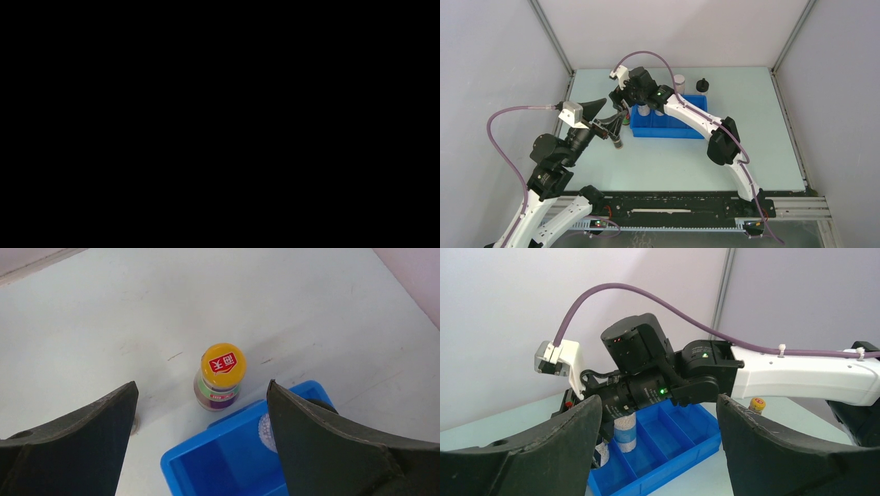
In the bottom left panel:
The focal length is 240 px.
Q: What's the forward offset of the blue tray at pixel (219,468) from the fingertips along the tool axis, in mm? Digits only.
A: 12
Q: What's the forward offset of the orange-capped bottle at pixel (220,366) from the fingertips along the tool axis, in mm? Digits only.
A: 24
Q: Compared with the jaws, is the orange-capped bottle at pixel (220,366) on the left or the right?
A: right
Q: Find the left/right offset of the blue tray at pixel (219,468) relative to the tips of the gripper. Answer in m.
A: right 0.023
